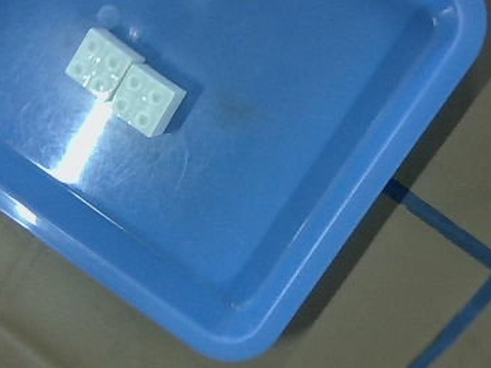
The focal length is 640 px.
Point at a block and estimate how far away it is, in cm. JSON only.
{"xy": [146, 100], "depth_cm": 37.9}
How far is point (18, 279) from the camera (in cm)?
43.5
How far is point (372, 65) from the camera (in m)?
0.37
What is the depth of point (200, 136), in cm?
39.7
